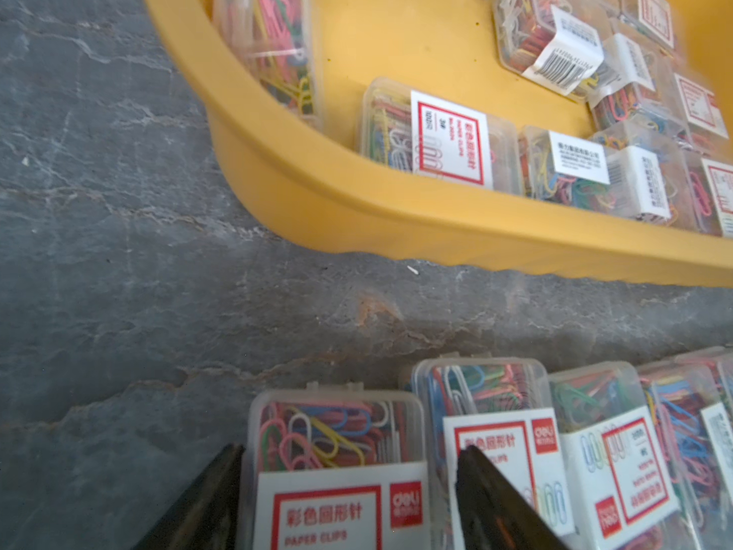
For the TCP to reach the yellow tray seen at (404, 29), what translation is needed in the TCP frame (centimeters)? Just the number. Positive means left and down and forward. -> (-2.7, -11.1, 14.3)
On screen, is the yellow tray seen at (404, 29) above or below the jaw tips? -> above
